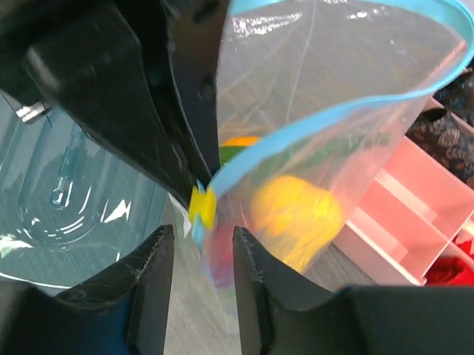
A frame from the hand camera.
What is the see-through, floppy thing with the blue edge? Bag
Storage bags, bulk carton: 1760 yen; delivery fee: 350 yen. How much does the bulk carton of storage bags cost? 1760 yen
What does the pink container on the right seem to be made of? It seems to be made of plastic.
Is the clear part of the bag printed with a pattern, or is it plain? The clear part of the bag looks plain, with no printed pattern.
